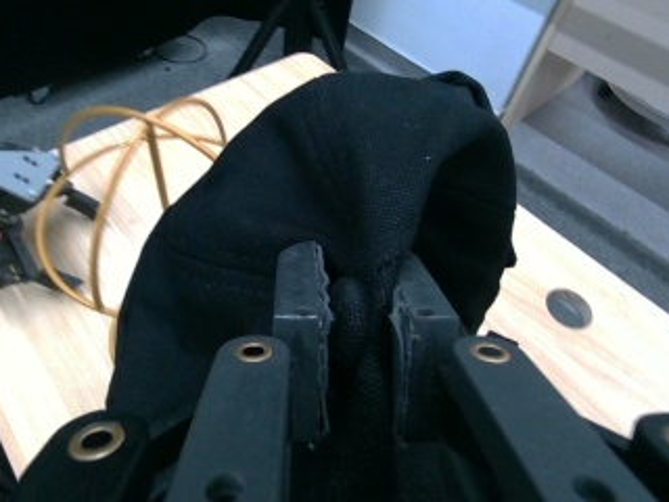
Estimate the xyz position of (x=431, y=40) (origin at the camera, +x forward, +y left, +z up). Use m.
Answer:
(1.648, -0.346, 0.753)

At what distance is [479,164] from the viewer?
148 millimetres

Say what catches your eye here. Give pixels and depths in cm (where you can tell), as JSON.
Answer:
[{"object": "black fabric", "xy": [333, 176], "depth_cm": 11.3}, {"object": "stand", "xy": [134, 137]}]

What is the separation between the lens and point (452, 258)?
17.6 centimetres

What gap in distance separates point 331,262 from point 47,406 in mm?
391

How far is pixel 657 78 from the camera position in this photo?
1254 millimetres

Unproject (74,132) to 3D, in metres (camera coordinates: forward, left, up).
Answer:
(1.427, 0.852, 0.387)

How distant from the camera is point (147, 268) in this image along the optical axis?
0.153 metres

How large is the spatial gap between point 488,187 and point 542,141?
1707mm

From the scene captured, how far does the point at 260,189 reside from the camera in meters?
0.127

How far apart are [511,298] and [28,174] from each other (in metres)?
0.491

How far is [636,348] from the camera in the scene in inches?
19.29

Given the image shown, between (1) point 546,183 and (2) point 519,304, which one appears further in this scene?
(1) point 546,183

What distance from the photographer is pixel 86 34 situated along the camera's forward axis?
1.349 meters

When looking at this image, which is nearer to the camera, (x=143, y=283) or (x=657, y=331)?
(x=143, y=283)

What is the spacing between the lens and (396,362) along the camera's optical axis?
3.37 inches

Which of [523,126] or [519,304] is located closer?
[519,304]

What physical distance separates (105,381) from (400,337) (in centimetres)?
39.8
